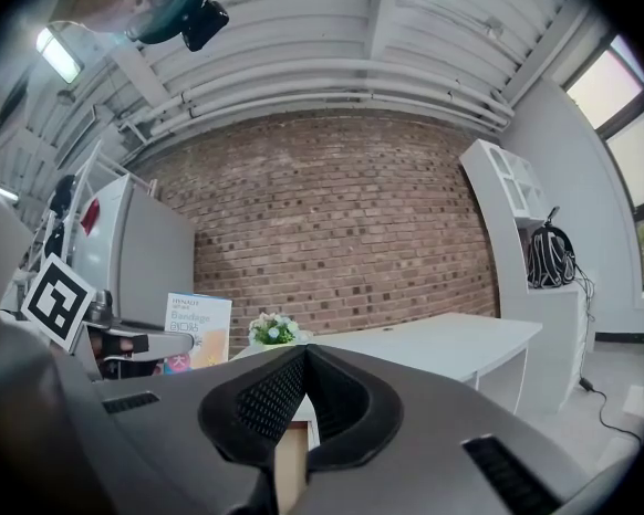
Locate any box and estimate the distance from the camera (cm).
[197, 329], 17.3 cm
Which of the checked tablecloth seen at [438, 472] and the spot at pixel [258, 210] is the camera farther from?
Checked tablecloth not visible
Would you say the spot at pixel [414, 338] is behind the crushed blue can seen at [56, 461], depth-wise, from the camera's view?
Not in the image
